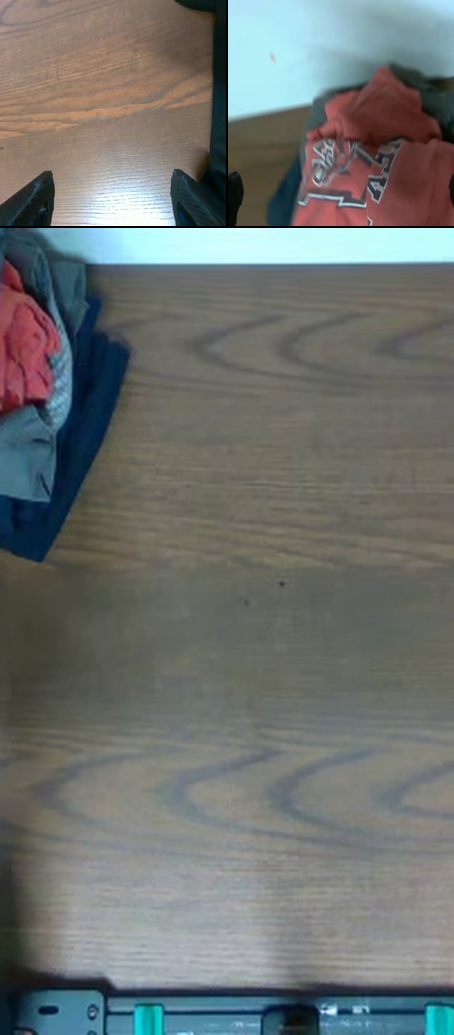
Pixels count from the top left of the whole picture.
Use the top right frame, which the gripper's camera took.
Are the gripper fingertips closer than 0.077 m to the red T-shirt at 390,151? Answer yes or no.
no
